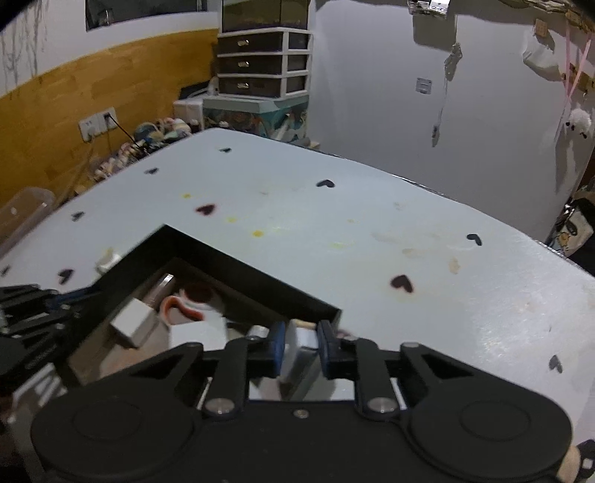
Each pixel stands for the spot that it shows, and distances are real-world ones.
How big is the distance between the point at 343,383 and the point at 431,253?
21.3 cm

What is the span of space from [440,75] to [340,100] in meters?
0.426

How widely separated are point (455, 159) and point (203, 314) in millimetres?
994

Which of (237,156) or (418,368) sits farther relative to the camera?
(237,156)

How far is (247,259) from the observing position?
1.058 feet

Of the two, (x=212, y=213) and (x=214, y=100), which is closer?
(x=212, y=213)

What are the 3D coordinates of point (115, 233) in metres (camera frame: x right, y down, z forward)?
(-0.285, -0.037, 0.347)

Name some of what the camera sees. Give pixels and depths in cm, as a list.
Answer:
- table (372,230): 36.8 cm

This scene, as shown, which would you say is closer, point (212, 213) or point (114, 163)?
point (212, 213)

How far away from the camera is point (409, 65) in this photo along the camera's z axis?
0.752m

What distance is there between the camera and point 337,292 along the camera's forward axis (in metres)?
0.292

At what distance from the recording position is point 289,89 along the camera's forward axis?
0.922 metres

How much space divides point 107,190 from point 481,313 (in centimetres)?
65.2

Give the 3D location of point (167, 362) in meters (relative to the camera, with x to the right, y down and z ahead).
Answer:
(-0.043, 0.033, 0.076)

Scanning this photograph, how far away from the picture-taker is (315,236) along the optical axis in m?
0.354

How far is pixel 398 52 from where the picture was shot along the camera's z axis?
0.739 m

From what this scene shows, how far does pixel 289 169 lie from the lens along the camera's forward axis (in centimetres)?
48.1

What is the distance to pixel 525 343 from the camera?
0.772 feet
